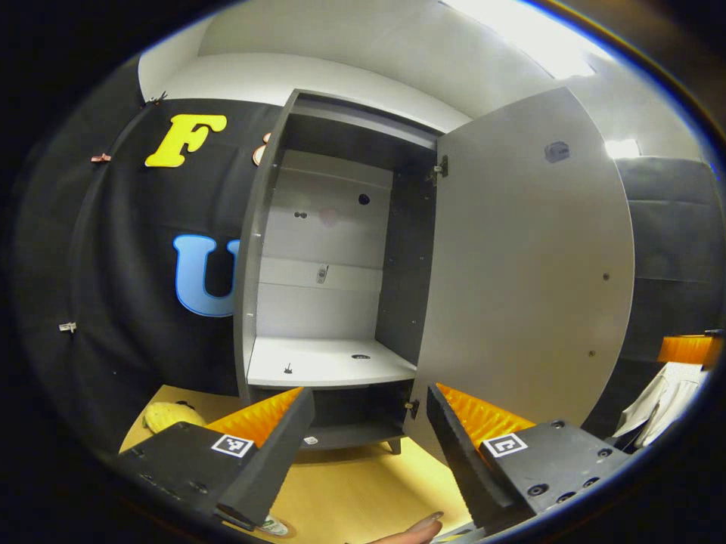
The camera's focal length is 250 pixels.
Query: Estimate the distance from the camera to the grey cabinet at (330, 302).
Result: ~0.687 m.
Query: I need the depth offset of the surface at (384, 415) relative to the surface at (547, 355), please.
Result: ~0.328 m.
Query: Are the camera and the surface at (238, 143) more than 2 m apart?
Result: No.
Query: is the surface at (256, 319) behind the surface at (519, 140) depth-wise
Result: Yes.
Query: Give me the direct distance from the grey cabinet at (330, 302) to the surface at (256, 319).
Result: ~0.219 m.
Query: Give an estimate of the distance between the surface at (519, 140) and the surface at (180, 329).
Result: ~1.080 m.
Query: The surface at (238, 143) is how far from the surface at (384, 415)?
Result: ~1.182 m.
Query: More than 0.2 m between the camera and the surface at (352, 382)?
Result: Yes.
